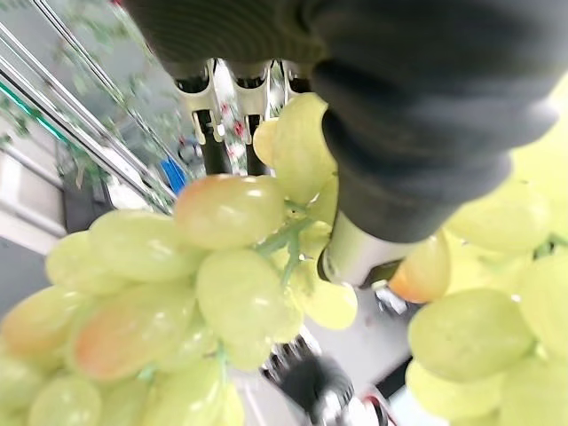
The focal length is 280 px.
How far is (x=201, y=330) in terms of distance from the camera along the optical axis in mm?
92

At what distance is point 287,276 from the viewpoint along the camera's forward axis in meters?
0.100

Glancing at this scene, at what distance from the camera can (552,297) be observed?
0.076 meters

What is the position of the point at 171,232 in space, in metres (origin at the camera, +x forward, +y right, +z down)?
(0.092, -0.039, 0.001)

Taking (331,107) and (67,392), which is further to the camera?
(67,392)

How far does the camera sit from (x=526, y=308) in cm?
8.2

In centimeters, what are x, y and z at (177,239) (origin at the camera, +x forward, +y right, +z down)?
(9.1, -3.7, 0.3)

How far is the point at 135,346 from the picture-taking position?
0.086 m

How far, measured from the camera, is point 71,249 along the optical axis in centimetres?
9.8

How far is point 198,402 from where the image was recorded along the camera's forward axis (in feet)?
0.305

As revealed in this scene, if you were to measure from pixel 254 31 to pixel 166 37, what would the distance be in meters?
0.028

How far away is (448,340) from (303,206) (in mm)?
64

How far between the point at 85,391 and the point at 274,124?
0.116 metres

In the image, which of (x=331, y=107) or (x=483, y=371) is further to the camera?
(x=483, y=371)

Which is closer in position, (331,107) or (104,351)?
(331,107)

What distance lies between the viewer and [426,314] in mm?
97

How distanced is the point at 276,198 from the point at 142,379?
76 mm

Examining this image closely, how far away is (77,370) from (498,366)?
0.427 feet

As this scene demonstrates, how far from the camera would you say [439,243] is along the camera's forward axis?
97mm

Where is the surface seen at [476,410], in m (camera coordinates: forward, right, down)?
(0.092, 0.062, 0.060)

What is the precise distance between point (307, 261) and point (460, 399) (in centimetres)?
7.0
